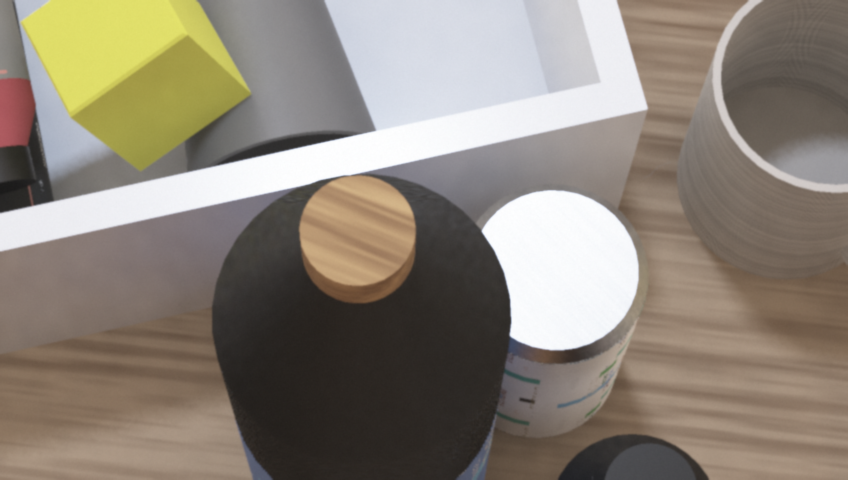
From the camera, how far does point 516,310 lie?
29.67 inches

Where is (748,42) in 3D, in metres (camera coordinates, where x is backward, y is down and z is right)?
(-0.847, -0.077, 0.126)

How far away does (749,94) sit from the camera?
90.7 cm

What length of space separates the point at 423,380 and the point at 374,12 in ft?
1.113

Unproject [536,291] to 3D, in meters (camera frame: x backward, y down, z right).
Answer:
(-0.756, 0.018, 0.039)

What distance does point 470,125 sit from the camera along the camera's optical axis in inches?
30.59

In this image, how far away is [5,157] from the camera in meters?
0.806

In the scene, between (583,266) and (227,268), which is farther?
(583,266)

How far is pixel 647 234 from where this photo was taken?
2.925 feet

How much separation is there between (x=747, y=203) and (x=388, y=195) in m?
0.289

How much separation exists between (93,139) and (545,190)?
223mm

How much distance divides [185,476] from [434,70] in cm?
19.8

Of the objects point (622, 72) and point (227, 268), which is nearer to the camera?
point (227, 268)

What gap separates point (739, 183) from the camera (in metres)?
0.814

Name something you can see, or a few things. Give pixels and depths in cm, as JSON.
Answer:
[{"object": "can", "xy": [563, 303], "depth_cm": 75.5}]

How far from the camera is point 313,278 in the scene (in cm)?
57.1

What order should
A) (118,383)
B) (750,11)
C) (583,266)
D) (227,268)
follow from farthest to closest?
(118,383)
(750,11)
(583,266)
(227,268)

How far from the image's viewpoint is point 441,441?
0.629 metres
